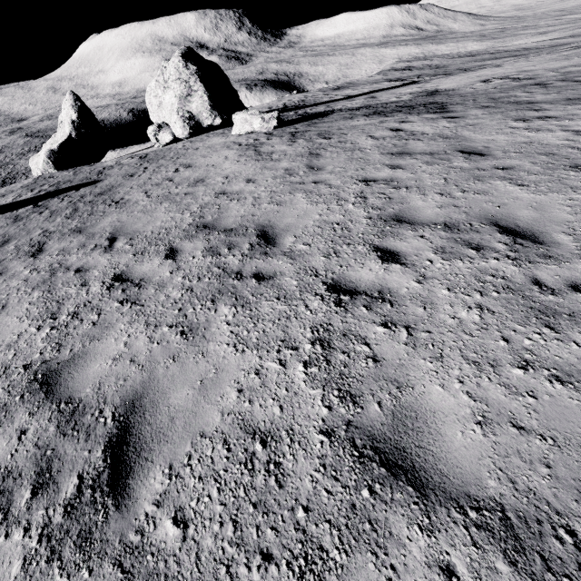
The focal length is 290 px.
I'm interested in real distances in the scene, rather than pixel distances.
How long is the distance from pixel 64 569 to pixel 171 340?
222cm

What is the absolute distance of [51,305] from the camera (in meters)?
5.09

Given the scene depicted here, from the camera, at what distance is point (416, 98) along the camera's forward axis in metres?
16.0

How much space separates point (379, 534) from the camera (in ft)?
6.66

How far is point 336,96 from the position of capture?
3738 cm

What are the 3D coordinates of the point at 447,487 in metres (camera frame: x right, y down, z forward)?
(1.17, 1.47, 2.17)

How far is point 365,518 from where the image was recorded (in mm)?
2107

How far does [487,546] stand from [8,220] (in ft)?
47.5

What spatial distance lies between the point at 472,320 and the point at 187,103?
25.9 m

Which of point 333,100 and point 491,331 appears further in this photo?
point 333,100

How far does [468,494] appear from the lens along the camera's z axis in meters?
2.11

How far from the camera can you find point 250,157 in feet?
37.4

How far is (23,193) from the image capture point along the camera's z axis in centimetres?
1349

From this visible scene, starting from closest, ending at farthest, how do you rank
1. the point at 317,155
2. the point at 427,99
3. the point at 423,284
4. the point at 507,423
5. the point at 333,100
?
the point at 507,423 < the point at 423,284 < the point at 317,155 < the point at 427,99 < the point at 333,100

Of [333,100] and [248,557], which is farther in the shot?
[333,100]

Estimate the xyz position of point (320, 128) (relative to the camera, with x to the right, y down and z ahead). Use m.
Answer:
(1.45, -7.74, 13.88)

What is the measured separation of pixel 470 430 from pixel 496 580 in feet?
3.03

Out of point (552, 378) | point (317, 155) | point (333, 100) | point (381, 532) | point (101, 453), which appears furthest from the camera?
point (333, 100)

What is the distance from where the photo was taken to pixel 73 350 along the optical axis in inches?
159

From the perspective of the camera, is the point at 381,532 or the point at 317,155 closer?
the point at 381,532

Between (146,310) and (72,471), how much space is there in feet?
7.38

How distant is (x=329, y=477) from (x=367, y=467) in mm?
319

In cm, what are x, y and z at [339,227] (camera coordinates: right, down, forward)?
(93, -119, 548)
